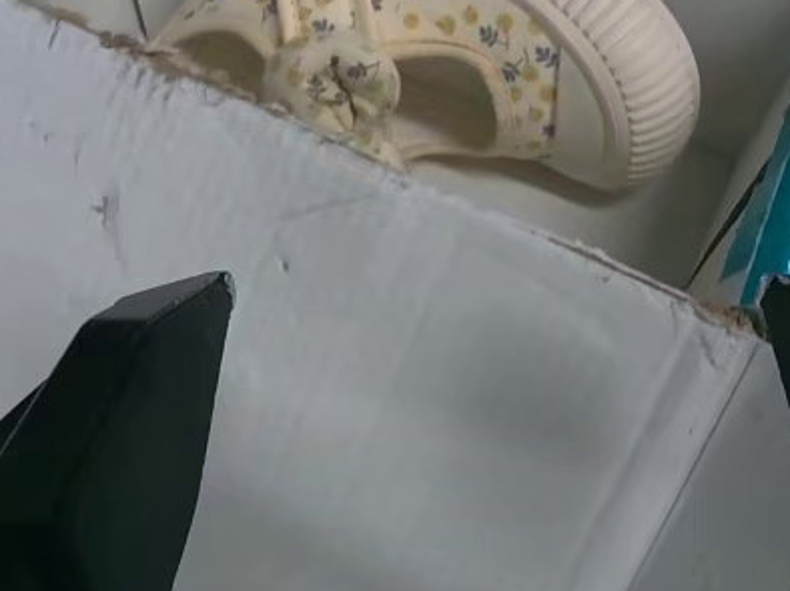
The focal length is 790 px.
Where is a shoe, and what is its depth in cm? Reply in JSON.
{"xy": [526, 49], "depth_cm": 21.4}
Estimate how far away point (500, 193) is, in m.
0.26
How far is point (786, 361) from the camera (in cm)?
10.1
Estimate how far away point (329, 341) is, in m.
0.15
